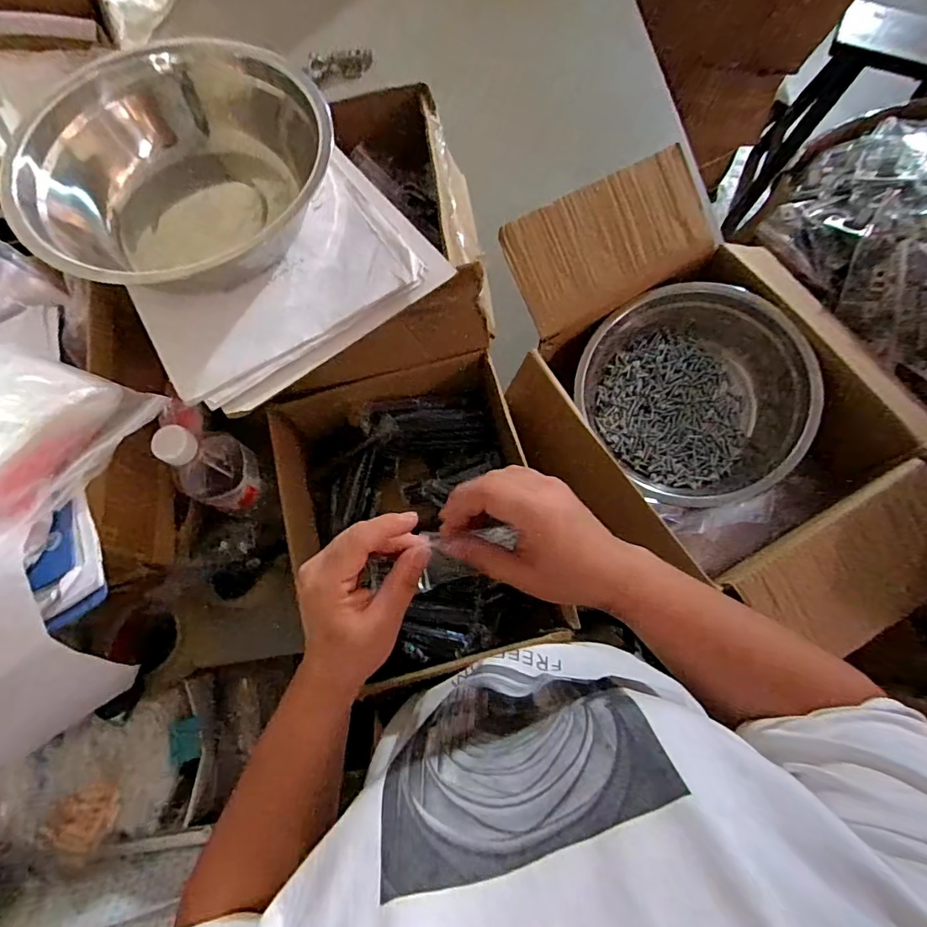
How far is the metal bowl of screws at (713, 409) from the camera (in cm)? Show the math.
Edge pixels: (573, 395), (825, 395)
True size ~ 29.3 cm
Size in pixels = 825 - 573 = 252 px
Focal length ~ 520 px
Distance from the camera = focal length * true size / size in pixels = 520 * 29.3 / 252 = 60.5 cm
